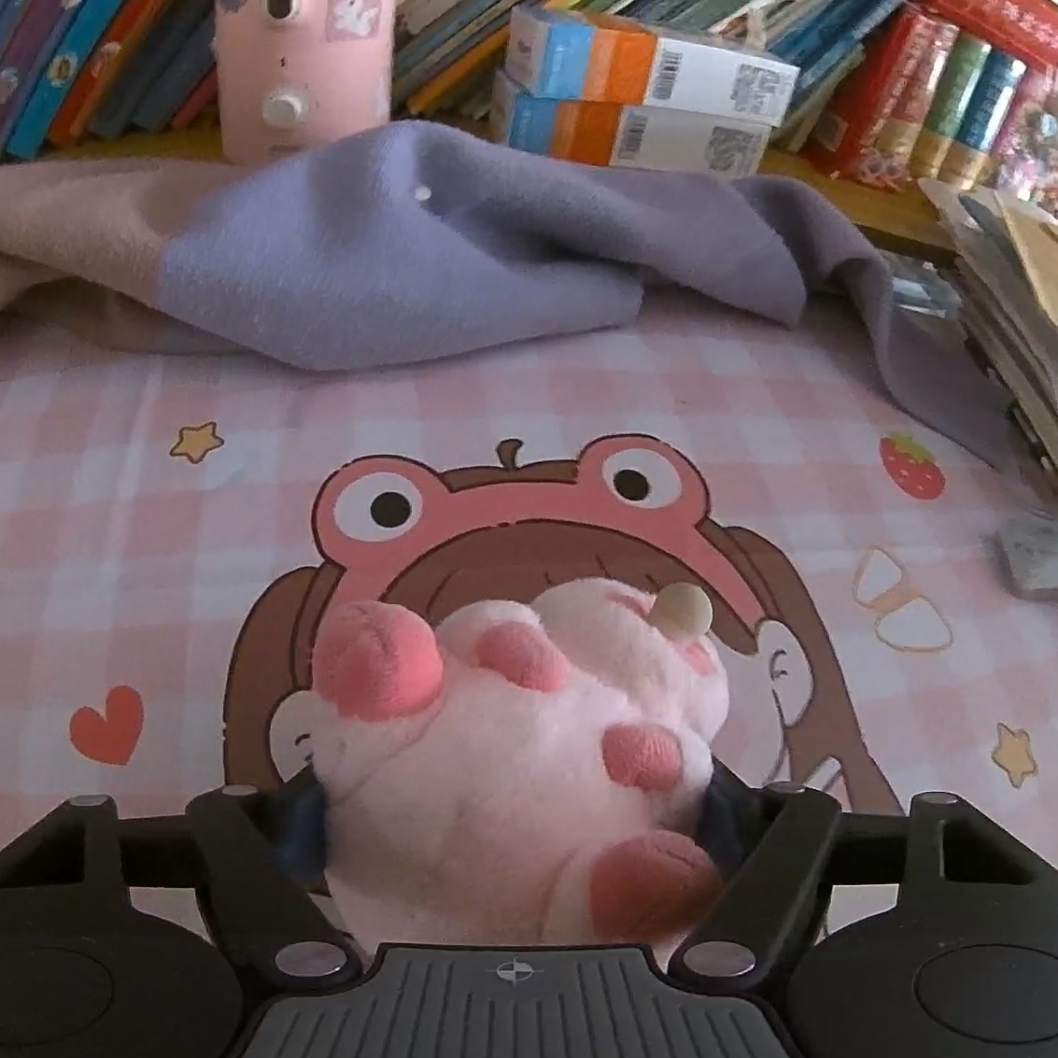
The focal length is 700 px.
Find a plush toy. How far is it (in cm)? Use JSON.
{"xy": [516, 745], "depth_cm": 11.0}
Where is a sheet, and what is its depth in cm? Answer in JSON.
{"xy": [49, 504], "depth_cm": 20.9}
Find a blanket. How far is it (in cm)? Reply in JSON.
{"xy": [402, 249], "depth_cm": 22.8}
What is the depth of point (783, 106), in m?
0.292
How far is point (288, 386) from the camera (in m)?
0.251
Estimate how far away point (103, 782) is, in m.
0.166
